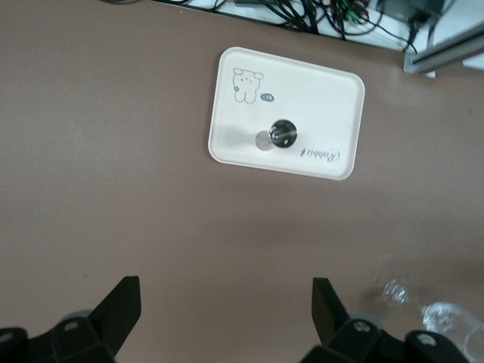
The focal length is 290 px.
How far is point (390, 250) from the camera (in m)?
0.661
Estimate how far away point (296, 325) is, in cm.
62.8
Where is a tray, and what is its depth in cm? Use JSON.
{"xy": [318, 84], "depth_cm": 59.5}
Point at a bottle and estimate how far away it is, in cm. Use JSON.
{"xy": [284, 134], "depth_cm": 46.4}
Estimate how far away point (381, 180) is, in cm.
64.3
